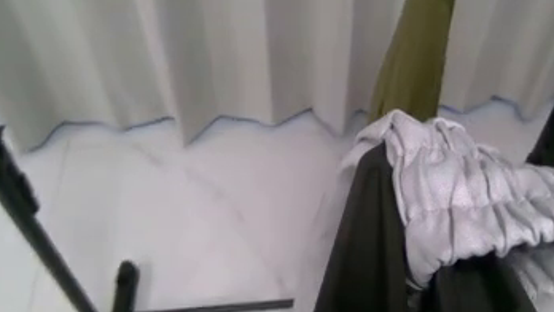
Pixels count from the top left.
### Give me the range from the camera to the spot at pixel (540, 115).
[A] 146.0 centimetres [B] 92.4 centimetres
[A] 146.0 centimetres

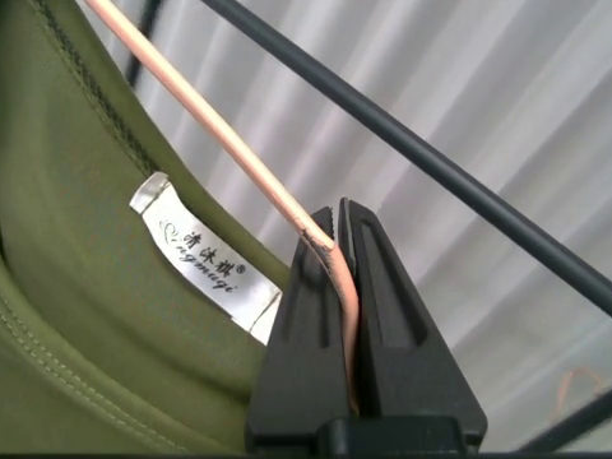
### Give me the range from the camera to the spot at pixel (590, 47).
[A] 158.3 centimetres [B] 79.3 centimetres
[B] 79.3 centimetres

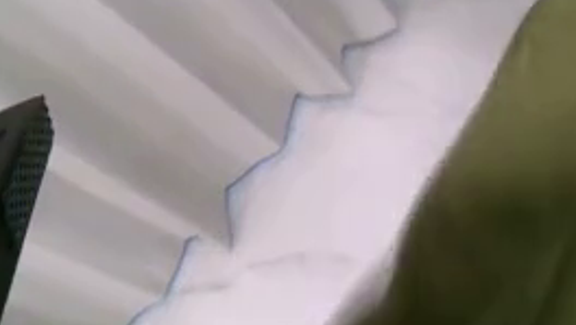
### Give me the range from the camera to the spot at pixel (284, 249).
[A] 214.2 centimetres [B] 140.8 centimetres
[B] 140.8 centimetres

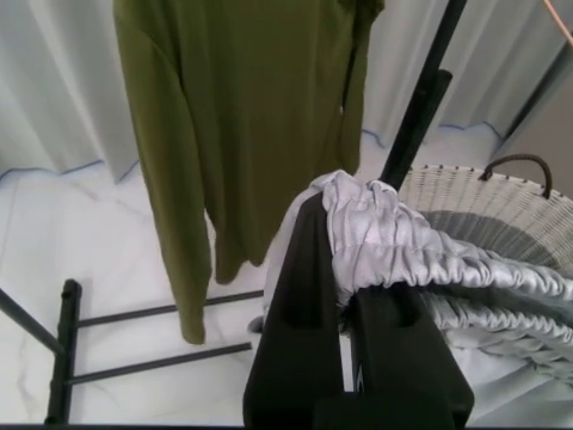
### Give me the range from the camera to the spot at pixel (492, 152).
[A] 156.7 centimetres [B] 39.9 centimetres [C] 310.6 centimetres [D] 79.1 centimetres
[A] 156.7 centimetres

